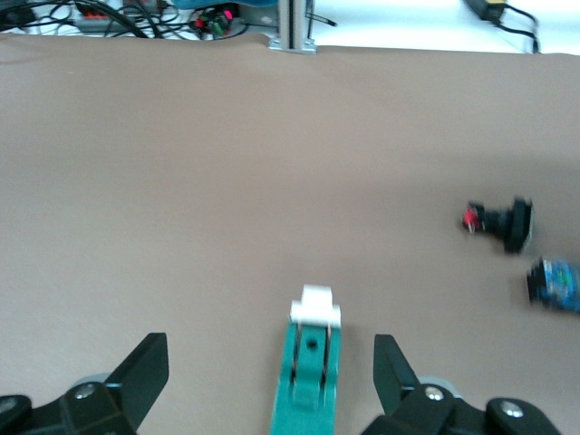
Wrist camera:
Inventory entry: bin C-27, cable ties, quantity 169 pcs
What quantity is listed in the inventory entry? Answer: 169 pcs
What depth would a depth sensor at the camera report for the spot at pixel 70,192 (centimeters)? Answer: 40.8 cm
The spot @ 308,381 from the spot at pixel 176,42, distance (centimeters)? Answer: 62.0 cm
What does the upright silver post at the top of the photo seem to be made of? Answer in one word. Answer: Metal
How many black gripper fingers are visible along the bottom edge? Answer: There are two black gripper fingers.
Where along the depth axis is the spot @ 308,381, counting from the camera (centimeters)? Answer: 24.4 cm
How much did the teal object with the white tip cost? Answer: Can't tell from the photo.
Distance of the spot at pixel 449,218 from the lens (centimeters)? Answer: 38.3 cm
